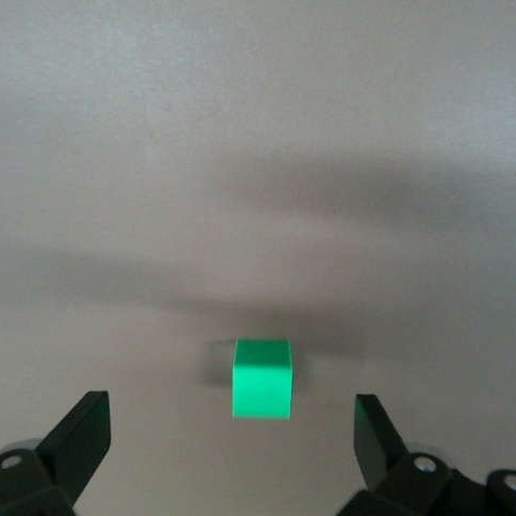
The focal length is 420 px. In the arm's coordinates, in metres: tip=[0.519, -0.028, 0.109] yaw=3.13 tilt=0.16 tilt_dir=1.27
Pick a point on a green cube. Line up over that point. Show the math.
Green cube: pixel (261, 371)
Going straight down, the gripper lands at: (250, 317)
Gap right in the picture ≈ 0.009 m
Gap up in the picture ≈ -0.010 m
Picture right, in the arm's axes = (cos(yaw), sin(yaw)) = (cos(3.13), sin(3.13)) = (-1.000, 0.012)
Picture up, in the arm's axes = (-sin(yaw), cos(yaw)) = (-0.012, -1.000)
Move = gap right × picture right + gap up × picture up = 0.009 × (-1.000, 0.012) + (-0.010) × (-0.012, -1.000) = (-0.009, 0.010) m
Target = tip + move = (0.519, -0.028) + (-0.009, 0.010) = (0.510, -0.018) m
Length of the move = √((-0.009)² + 0.010²) = 0.013 m
Lined up to begin with (within 0.02 m)? 0.013 < 0.02, so yes
